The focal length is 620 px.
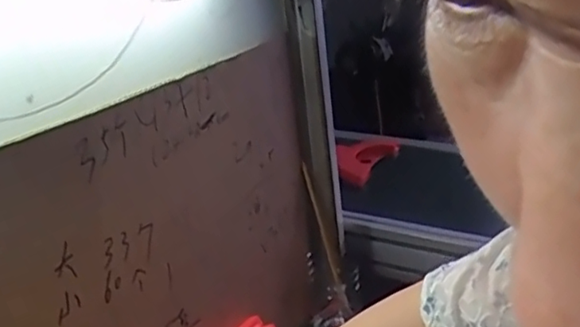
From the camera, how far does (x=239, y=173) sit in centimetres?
61.4

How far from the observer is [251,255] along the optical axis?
2.137 feet

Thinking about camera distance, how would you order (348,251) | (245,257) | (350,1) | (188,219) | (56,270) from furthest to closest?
(350,1) → (348,251) → (245,257) → (188,219) → (56,270)

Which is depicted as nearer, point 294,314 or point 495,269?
point 495,269

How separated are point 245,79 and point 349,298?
31.9 cm

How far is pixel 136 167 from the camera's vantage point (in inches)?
18.32

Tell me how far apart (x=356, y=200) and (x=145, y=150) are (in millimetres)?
640

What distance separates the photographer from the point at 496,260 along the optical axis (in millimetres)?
356

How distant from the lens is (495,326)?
34.6cm

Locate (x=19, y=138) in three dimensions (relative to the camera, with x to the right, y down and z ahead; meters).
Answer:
(-0.160, -0.015, 0.369)

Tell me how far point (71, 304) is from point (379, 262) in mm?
580

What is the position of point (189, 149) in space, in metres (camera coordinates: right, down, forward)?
(-0.086, -0.012, 0.531)

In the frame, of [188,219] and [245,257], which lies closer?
[188,219]

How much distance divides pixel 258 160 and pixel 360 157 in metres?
0.520

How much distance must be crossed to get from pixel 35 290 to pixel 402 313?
0.238 m

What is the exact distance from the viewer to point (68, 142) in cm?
40.3

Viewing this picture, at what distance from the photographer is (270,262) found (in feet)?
2.241

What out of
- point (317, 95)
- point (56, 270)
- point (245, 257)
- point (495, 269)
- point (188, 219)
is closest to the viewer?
point (495, 269)

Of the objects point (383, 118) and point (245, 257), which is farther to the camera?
point (383, 118)

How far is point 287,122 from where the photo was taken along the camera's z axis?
694 mm

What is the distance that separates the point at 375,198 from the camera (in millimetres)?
1084

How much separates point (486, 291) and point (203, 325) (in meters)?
0.309

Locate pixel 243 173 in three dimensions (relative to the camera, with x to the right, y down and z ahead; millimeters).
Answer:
(-46, 10, 620)
